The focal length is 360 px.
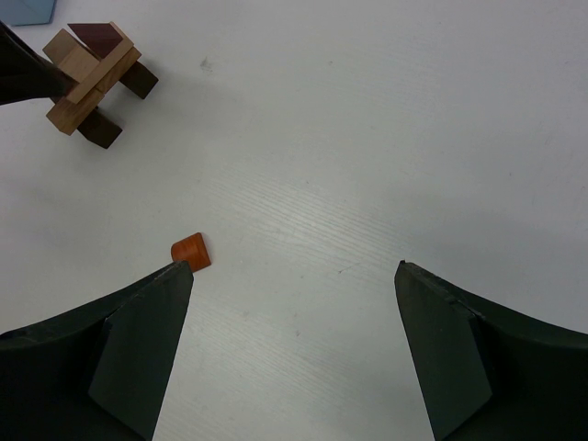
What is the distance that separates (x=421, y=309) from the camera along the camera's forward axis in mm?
117

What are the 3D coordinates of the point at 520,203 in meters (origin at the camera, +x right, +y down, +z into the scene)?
(0.196, -0.013, 0.306)

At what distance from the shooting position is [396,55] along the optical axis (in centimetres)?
35.6

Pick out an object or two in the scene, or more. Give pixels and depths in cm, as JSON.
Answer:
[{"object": "orange block", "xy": [191, 251], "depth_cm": 35.1}, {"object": "tower", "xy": [90, 74], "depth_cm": 36.3}]

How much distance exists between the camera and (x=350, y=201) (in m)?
0.339

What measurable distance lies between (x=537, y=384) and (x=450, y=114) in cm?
31.7

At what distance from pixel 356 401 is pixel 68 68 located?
0.404 m

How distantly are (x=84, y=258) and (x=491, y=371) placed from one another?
418 millimetres

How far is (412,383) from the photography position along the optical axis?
0.299 m

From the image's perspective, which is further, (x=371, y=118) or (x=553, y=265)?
(x=371, y=118)

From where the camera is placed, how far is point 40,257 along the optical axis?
408 millimetres

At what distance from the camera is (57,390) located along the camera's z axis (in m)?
0.066

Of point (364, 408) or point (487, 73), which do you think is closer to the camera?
point (364, 408)

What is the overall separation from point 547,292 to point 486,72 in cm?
20.2

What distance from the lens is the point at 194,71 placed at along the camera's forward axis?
0.407 metres

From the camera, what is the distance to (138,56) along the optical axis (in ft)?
1.267

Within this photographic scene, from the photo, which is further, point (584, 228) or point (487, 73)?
point (487, 73)

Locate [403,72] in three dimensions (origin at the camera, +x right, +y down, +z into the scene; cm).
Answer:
(11.0, -14.3, 35.1)
